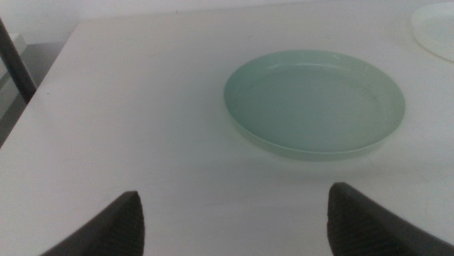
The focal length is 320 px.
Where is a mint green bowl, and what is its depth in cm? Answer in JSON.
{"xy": [314, 103], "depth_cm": 36.0}
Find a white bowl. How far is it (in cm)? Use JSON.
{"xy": [433, 28], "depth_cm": 49.4}
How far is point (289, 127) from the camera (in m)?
0.332
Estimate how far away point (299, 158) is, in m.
0.300
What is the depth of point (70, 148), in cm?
33.0
